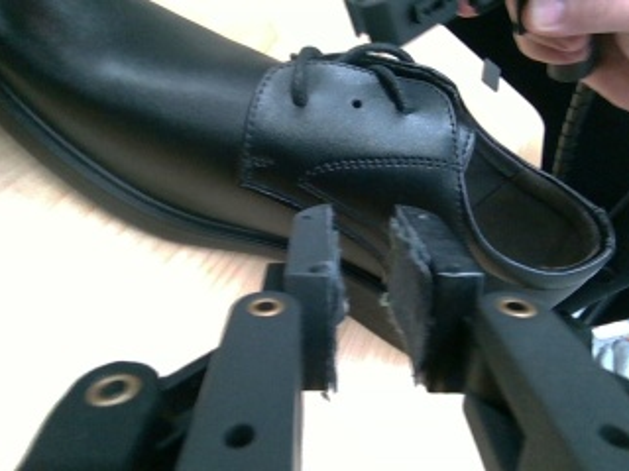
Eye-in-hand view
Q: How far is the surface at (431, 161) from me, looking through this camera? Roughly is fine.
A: 6 inches
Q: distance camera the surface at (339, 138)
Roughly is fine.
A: 6 inches
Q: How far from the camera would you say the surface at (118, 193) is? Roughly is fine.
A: 7 inches
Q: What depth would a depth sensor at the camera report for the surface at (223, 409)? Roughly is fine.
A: 2 inches
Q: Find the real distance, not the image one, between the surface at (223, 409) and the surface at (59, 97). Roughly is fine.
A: 6 inches
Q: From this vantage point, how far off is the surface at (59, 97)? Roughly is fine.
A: 6 inches
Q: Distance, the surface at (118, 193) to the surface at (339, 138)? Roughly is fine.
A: 4 inches
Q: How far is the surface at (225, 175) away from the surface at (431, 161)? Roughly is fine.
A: 3 inches
